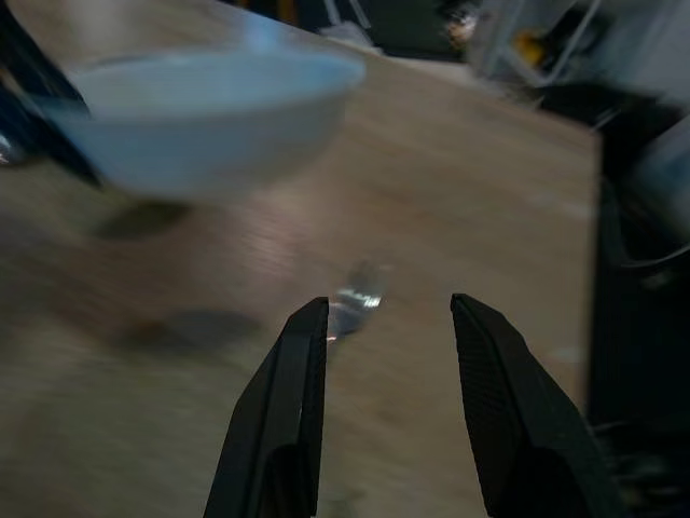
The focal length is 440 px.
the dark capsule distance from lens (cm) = not in this picture
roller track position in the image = no roller track in this image
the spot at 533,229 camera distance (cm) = 37
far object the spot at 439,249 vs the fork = spot at 439,249
